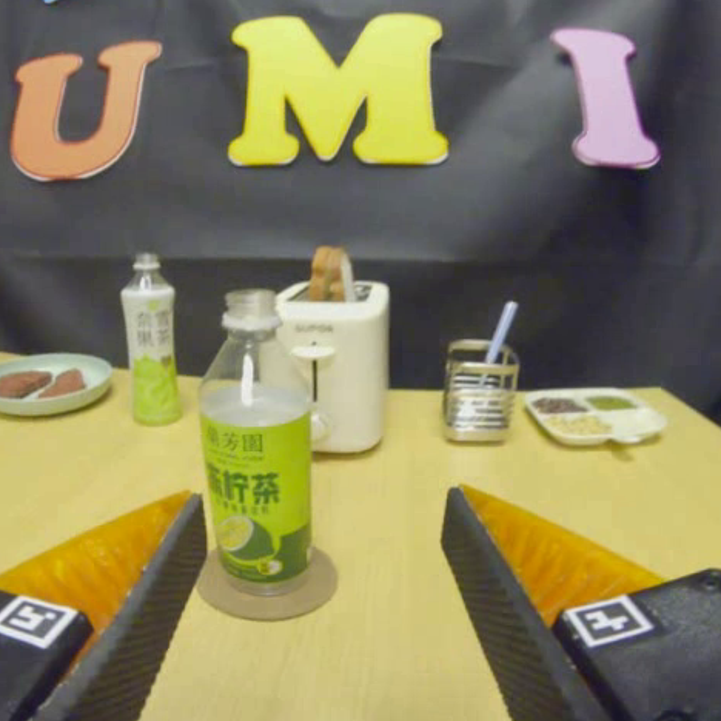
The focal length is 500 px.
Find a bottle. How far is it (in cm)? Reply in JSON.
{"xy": [258, 404], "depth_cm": 25.1}
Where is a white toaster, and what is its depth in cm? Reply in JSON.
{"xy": [333, 335], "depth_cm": 47.3}
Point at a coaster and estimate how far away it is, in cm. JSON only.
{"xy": [244, 604], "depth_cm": 24.7}
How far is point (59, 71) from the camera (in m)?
0.736
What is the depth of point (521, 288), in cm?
71.3
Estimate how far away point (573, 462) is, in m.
0.438
